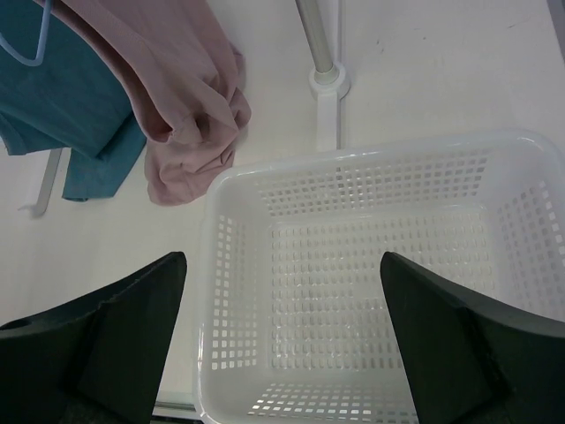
proximity winner pixel (331, 347) vs pixel (81, 30) - pixel (81, 30)
camera depth of pixel (230, 274) - 15.3 inches
pixel (26, 114) distance to camera - 16.8 inches
